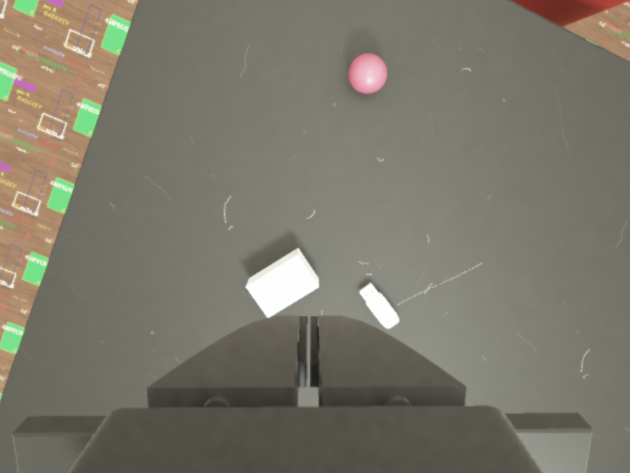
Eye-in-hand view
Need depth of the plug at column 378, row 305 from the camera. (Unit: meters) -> The depth is 0.390 m.
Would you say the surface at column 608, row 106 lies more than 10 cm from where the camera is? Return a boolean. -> True
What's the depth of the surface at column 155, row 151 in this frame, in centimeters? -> I'd say 36.6 cm.
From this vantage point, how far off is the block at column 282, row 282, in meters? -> I'd estimate 0.370 m.
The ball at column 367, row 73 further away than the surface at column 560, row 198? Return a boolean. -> False
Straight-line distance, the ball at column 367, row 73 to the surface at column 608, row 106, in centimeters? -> It's about 20.0 cm.
